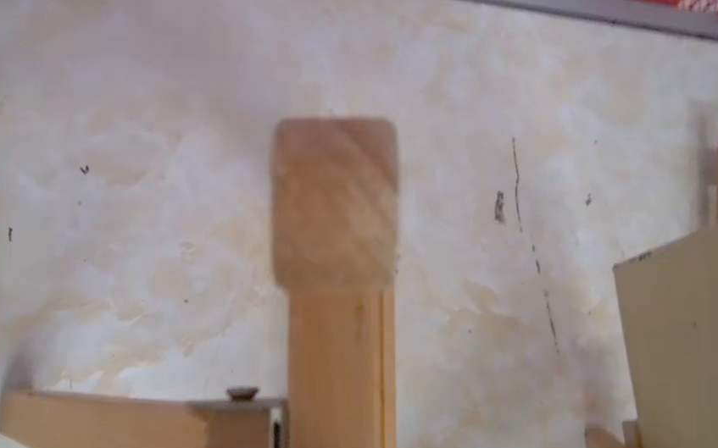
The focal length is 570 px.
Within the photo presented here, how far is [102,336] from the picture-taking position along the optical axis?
28.3 cm

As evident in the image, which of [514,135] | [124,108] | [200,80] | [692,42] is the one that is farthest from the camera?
[692,42]

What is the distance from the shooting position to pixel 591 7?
0.509 meters

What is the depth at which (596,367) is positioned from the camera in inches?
15.83

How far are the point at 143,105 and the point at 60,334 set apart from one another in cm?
12.6

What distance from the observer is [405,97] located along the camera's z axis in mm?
393

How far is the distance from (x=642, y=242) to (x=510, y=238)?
0.120 m

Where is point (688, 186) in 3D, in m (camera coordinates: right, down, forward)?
(0.264, -0.026, 0.480)

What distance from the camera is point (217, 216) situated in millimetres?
322

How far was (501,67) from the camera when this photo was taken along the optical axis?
43.3 cm

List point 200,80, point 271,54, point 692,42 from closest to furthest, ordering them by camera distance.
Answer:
point 200,80 < point 271,54 < point 692,42

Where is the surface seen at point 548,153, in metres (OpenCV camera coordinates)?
(0.136, -0.047, 0.431)

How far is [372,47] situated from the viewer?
392mm

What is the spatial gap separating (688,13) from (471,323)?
384 mm

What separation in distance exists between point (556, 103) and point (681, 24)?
0.196 meters

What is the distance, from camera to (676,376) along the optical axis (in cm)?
29.2

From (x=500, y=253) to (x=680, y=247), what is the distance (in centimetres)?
12.8

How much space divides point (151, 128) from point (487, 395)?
25.4 centimetres

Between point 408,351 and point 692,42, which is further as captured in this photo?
point 692,42

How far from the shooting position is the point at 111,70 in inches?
12.50

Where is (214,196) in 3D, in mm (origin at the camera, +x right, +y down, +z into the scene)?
(-83, -14, 323)

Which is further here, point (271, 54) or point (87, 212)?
point (271, 54)

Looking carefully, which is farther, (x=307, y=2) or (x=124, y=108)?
(x=307, y=2)
